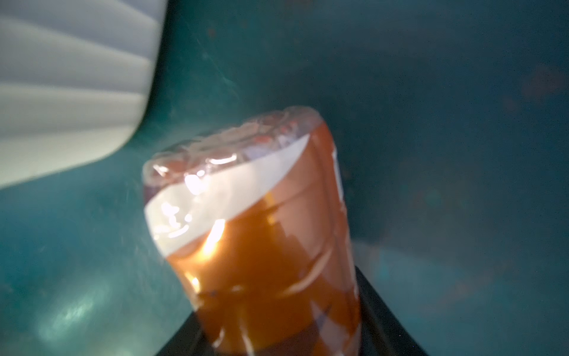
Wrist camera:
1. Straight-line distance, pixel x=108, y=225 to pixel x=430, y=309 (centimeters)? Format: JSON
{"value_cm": 21.0}
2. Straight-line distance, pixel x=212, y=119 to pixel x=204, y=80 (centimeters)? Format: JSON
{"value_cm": 1.9}
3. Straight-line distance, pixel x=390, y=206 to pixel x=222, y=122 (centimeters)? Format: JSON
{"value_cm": 9.8}
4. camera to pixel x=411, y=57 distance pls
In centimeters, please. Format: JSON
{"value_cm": 8.8}
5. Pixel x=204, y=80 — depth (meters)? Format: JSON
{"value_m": 0.107}
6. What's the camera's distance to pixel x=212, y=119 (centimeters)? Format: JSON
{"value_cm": 11.1}
